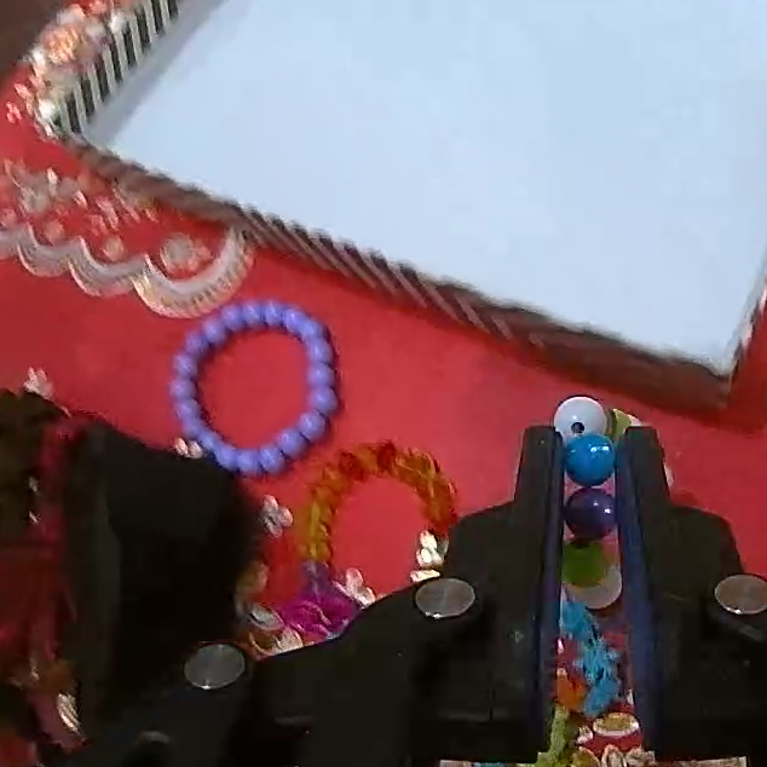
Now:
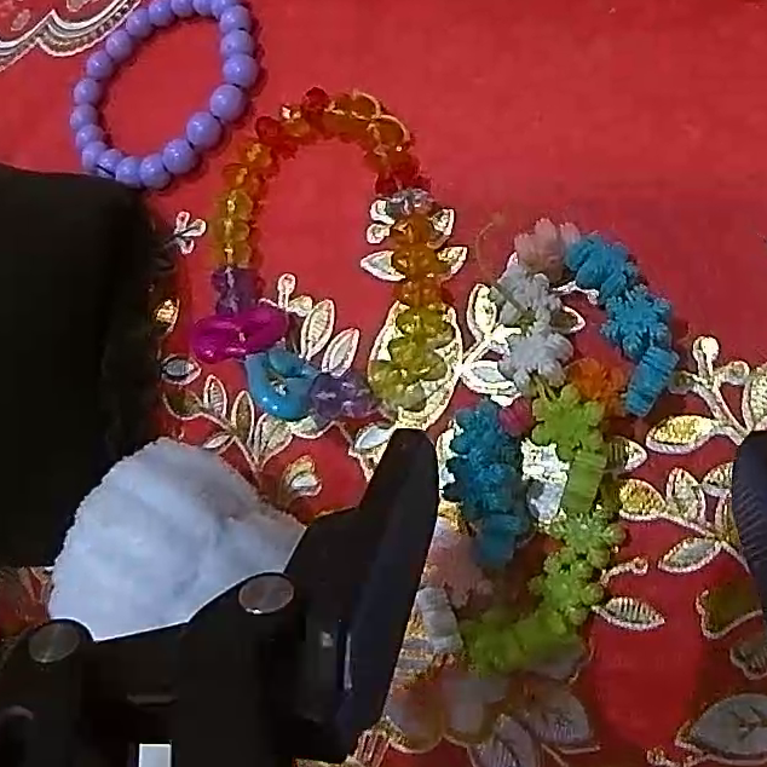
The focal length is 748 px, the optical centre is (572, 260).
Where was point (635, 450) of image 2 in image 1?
[585, 732]
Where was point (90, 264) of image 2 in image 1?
[209, 546]
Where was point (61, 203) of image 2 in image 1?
[185, 495]
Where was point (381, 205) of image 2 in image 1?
[429, 539]
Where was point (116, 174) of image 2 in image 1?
[217, 457]
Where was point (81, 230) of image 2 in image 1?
[203, 520]
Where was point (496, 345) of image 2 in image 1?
hidden
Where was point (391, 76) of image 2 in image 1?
[443, 439]
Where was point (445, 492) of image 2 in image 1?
hidden
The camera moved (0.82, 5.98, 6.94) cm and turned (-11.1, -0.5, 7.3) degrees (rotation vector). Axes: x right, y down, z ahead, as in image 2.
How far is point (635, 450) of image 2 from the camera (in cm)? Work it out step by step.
In image 1: (585, 732)
Lens distortion: too large to triangulate
Depth: about 13.4 cm
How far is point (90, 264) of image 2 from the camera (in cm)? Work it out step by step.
In image 1: (209, 546)
Lens distortion: too large to triangulate
Depth: about 14.1 cm
